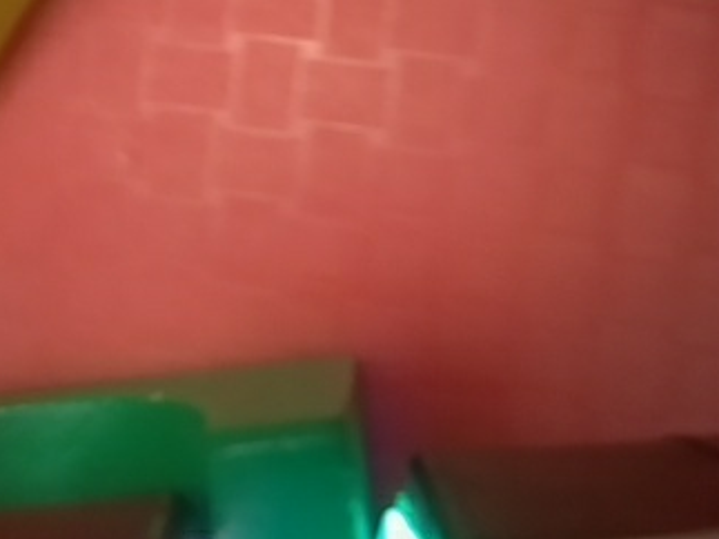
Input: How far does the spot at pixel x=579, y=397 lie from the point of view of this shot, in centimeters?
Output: 7.6
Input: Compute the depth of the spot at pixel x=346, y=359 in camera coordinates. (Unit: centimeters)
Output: 7.6
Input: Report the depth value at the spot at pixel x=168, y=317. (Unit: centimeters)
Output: 7.7
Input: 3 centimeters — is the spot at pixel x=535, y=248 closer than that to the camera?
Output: No.
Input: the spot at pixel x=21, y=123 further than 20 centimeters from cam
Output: No.
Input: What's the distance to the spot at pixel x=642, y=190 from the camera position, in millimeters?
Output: 75
